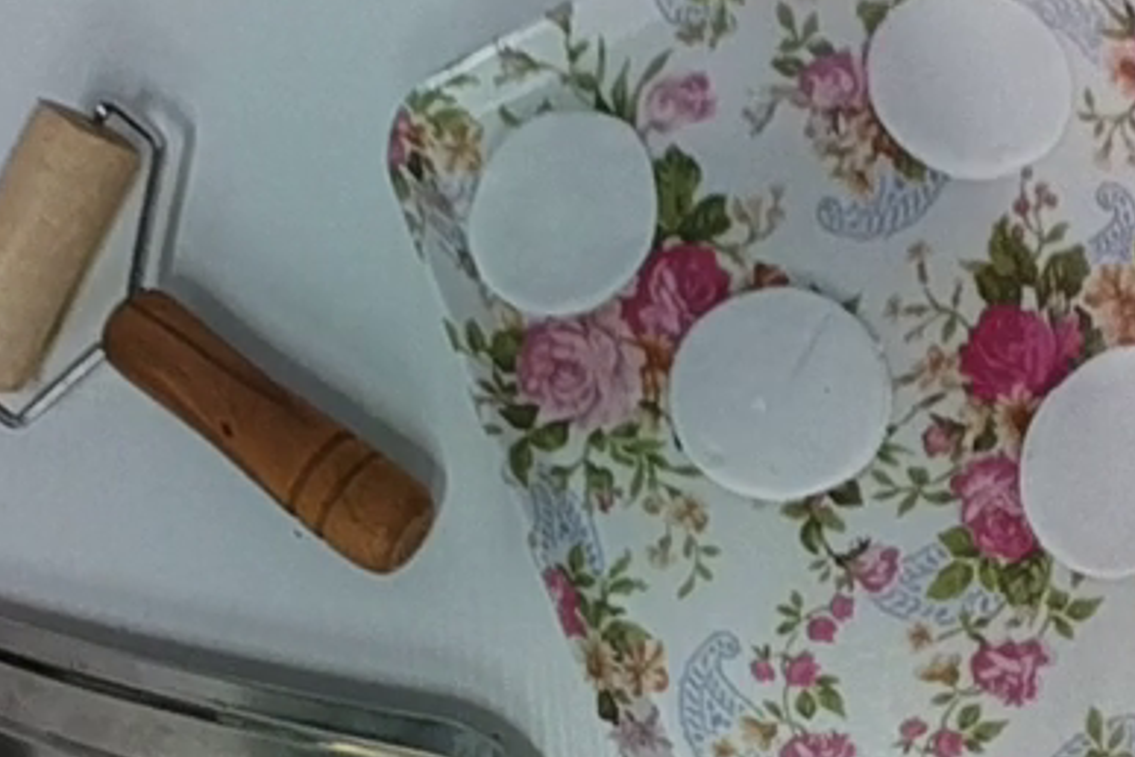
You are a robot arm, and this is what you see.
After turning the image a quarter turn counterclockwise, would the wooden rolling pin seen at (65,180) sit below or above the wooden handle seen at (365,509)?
below
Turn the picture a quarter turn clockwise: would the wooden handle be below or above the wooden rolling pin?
below
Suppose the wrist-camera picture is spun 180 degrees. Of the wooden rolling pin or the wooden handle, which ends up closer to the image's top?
the wooden handle
